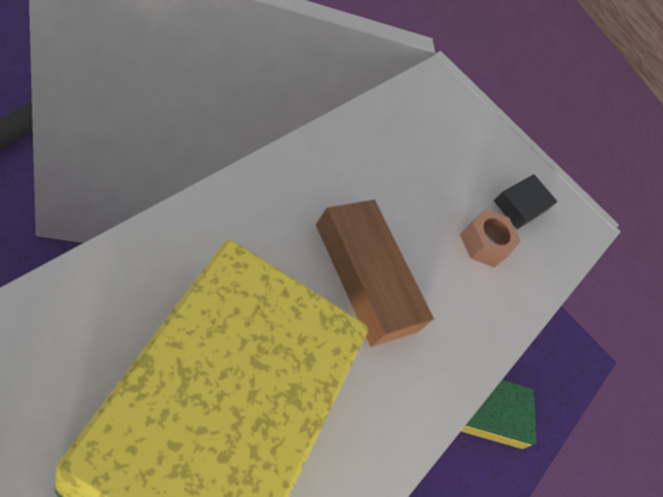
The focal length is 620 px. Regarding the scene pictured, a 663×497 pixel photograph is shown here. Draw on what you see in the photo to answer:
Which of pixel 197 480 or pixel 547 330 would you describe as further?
pixel 547 330

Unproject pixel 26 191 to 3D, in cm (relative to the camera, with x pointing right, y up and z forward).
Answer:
(-29.7, 5.5, 60.7)

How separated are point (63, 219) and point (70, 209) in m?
0.019

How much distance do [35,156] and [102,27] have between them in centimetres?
15.0

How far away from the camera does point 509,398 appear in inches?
26.16

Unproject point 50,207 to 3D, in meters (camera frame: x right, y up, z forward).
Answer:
(-0.248, 0.036, 0.547)

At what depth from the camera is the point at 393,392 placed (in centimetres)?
27.4

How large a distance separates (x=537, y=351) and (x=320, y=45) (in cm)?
49.5

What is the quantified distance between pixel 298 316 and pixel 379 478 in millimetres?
76

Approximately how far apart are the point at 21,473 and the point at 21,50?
0.613 m

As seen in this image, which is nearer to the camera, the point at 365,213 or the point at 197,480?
the point at 197,480

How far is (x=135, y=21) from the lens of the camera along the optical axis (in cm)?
38.4

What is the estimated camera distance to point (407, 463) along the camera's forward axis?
26.0 cm

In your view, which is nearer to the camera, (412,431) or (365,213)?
(412,431)

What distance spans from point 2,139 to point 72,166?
15.6 cm

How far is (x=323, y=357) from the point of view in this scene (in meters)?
0.231

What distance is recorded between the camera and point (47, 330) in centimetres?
23.3

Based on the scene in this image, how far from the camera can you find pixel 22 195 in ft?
1.979

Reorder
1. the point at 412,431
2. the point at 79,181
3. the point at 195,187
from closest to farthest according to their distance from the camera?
the point at 412,431 < the point at 195,187 < the point at 79,181

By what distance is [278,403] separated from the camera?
0.708 ft

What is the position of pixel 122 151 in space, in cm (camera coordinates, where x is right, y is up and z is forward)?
(-16.4, 7.6, 48.7)

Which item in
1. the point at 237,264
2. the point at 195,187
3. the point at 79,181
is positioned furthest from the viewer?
the point at 79,181

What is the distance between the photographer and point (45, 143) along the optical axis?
1.561 feet
